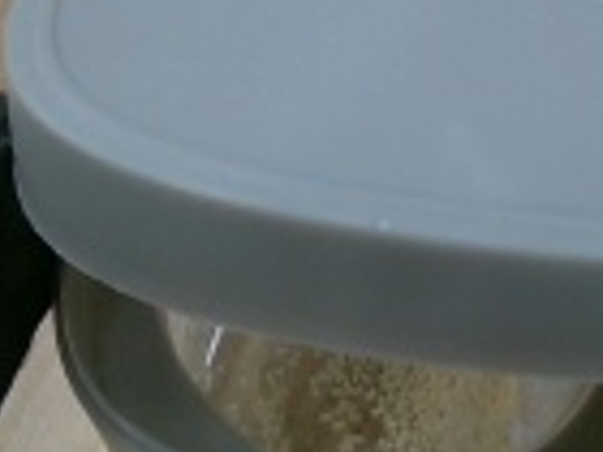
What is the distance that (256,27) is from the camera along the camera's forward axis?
0.244 ft

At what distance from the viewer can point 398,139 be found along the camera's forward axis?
68mm

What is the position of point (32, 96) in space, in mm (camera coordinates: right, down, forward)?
(-20, -10, 69)

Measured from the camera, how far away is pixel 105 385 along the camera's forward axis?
3.46 inches

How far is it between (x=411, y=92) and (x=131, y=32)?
0.023 metres

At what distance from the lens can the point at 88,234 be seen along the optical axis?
0.070 metres

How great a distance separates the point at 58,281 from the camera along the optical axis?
0.094 meters

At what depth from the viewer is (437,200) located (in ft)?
0.213

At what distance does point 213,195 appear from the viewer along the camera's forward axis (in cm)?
6.4

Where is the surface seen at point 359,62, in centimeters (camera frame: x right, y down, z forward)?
(0.5, -1.3, 7.3)

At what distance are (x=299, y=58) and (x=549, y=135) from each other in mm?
20

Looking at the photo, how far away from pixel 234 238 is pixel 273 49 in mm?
17

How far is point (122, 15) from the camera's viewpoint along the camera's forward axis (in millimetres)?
74

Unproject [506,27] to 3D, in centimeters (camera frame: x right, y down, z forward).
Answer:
(1.7, -1.7, 7.6)

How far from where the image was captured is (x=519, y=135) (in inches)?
2.72
